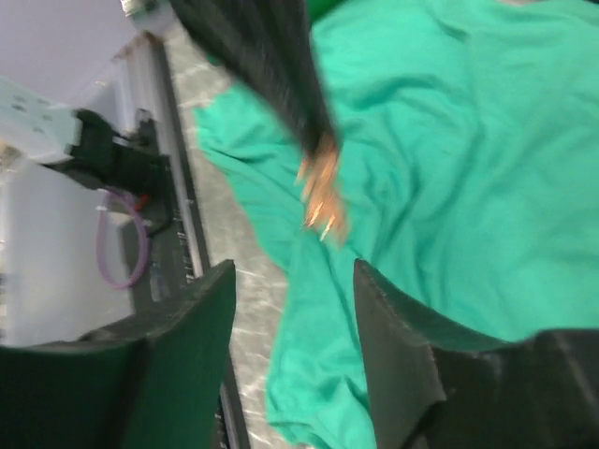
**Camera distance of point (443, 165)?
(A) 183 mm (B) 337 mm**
(B)

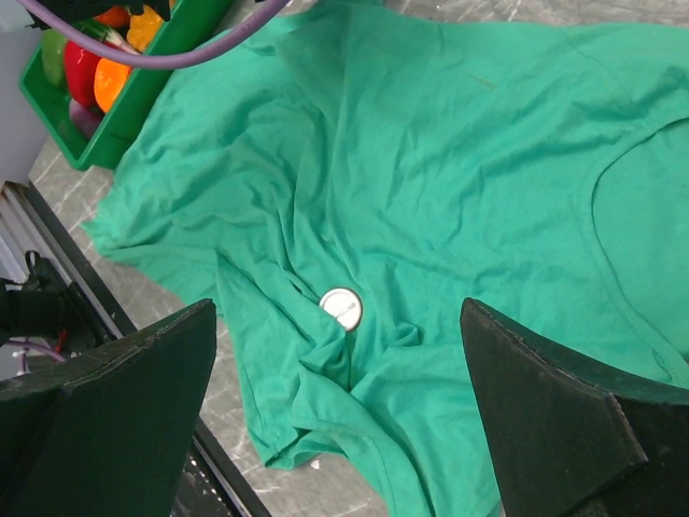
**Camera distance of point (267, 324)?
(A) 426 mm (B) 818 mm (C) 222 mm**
(A)

